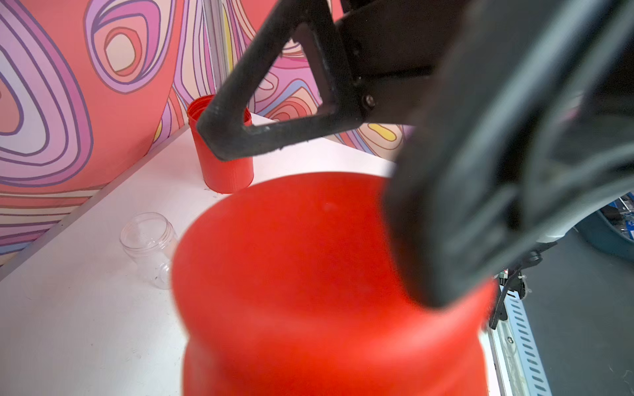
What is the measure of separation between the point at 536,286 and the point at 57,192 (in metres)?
0.937

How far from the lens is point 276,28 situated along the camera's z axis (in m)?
0.085

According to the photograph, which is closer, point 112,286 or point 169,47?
point 112,286

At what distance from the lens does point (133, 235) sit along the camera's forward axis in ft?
0.890

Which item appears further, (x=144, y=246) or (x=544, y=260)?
(x=544, y=260)

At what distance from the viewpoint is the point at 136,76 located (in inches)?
17.94

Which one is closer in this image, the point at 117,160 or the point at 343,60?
the point at 343,60

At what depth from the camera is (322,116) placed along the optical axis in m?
0.107

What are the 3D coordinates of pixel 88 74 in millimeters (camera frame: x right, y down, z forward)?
(-394, -193, 379)

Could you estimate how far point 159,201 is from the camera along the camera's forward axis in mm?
438

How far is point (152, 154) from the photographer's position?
1.718ft

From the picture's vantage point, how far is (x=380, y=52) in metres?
0.101

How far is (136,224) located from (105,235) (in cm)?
17.0

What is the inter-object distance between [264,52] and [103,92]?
20.24 inches

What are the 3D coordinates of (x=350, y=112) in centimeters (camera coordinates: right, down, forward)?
(1.7, -4.0, 11.5)

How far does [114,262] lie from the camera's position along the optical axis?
0.353 meters

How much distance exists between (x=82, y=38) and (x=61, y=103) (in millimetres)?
104
